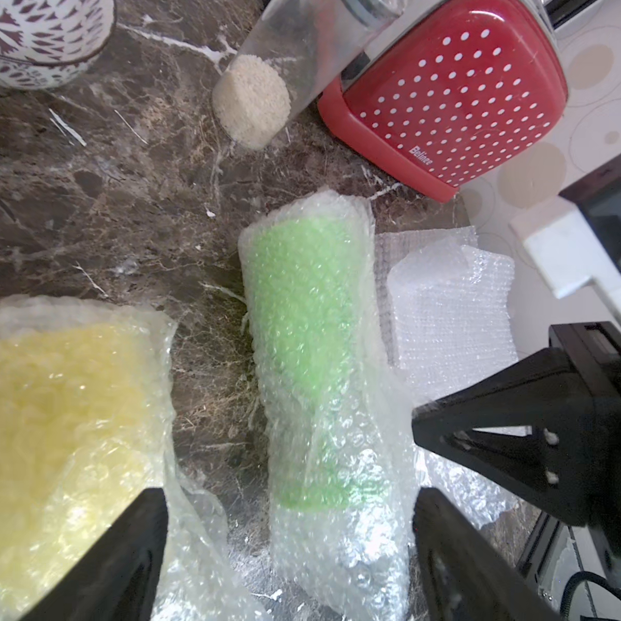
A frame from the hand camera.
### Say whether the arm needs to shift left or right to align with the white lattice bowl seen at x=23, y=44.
Left

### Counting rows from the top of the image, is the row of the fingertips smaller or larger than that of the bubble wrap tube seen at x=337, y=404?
Larger

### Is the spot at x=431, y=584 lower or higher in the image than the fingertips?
Lower

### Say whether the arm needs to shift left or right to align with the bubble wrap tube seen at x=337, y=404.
Right

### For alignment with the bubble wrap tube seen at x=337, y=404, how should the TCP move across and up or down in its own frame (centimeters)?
Right 2.7 cm; down 4.5 cm

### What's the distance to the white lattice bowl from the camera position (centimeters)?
20.4 cm

